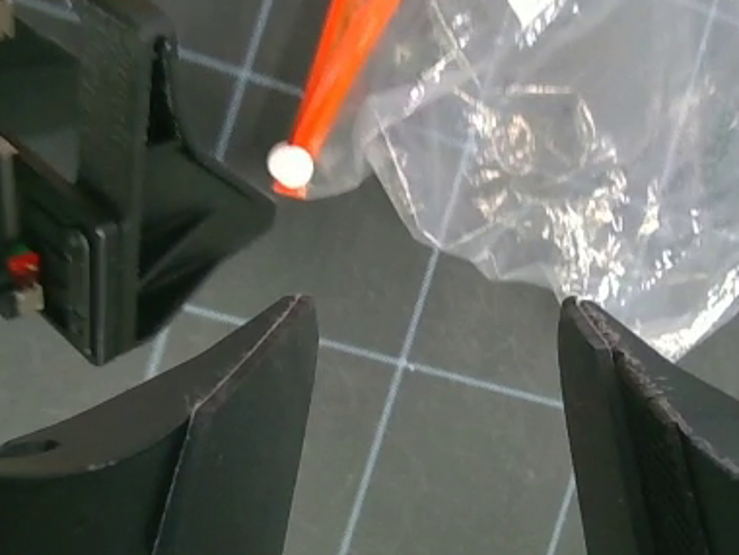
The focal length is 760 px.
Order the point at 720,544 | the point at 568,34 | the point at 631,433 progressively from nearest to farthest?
the point at 720,544 → the point at 631,433 → the point at 568,34

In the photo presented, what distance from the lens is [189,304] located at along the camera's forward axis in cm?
35.3

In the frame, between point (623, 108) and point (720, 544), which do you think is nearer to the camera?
point (720, 544)

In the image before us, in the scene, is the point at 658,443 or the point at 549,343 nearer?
the point at 658,443

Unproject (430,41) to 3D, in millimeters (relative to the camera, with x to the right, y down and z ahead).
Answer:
(29, -111, 353)

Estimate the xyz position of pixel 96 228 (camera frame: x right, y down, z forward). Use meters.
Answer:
(-0.064, -0.012, 0.187)

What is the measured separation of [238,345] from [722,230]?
340 mm

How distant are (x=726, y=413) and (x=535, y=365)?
29.4 cm

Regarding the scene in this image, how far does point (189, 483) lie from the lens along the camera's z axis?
0.082 metres

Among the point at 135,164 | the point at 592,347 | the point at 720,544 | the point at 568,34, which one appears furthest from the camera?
the point at 568,34

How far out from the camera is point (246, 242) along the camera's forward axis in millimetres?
266

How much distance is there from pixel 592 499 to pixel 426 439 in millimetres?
261

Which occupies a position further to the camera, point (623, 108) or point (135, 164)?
point (623, 108)

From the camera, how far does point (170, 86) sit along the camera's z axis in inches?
7.04

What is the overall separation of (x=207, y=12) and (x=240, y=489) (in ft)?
0.930

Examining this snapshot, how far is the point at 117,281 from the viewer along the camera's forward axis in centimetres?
20.0

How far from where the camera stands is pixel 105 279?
19.7cm

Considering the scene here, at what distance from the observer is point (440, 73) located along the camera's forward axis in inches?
13.97

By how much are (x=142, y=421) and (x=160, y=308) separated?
0.514 feet

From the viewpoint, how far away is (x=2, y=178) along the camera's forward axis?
0.194m

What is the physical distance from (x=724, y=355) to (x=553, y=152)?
144mm

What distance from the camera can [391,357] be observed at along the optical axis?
0.368 metres

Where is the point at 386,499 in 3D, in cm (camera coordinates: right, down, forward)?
(0.9, 10.6, 37.6)
